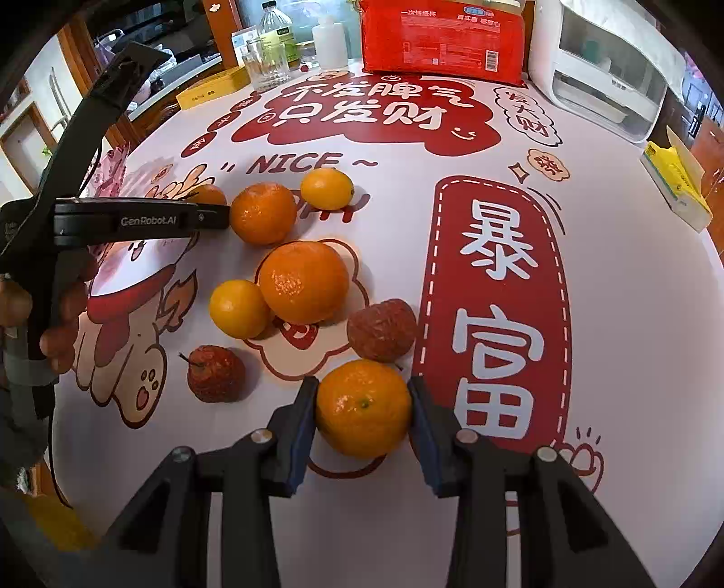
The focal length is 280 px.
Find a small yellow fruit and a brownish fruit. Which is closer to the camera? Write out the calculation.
Small yellow fruit: at (328, 188), depth ≈ 16.8 cm
Brownish fruit: at (380, 331), depth ≈ 12.2 cm
Depths: 12.2 < 16.8
Closer: brownish fruit
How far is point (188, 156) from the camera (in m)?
0.28
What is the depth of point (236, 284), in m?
0.13
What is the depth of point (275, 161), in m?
0.23
